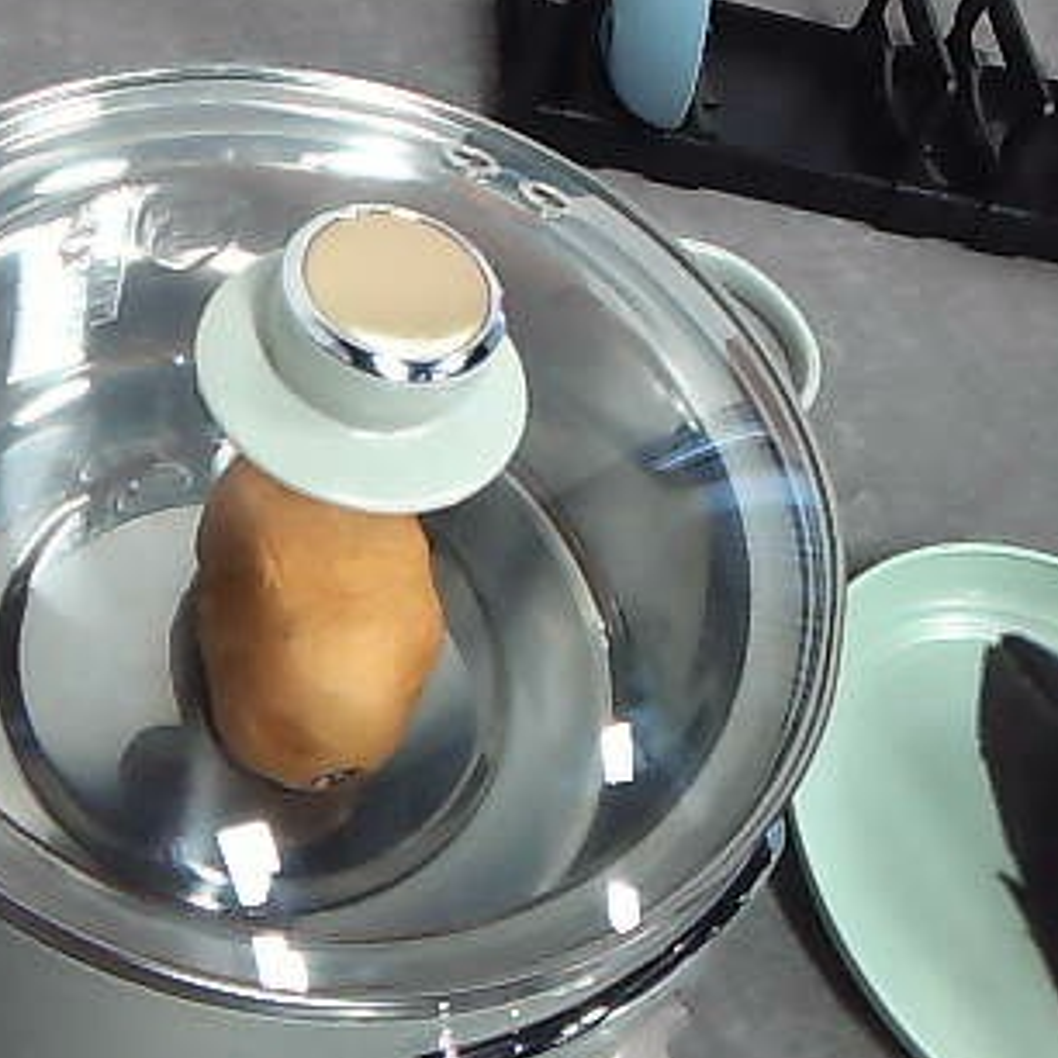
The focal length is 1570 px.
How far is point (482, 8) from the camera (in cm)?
71.9
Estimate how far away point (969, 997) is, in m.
0.458
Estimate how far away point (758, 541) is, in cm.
38.5
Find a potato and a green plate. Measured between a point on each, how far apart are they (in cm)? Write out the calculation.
Potato: at (316, 589), depth ≈ 36.9 cm
Green plate: at (900, 831), depth ≈ 49.0 cm
Difference in the image plane ≈ 19.4 cm
Depth difference = 49.0 − 36.9 = 12.1 cm
Total distance = √(difference in the image plane² + depth difference²) = √(19.4² + 12.1²) = 22.9 cm
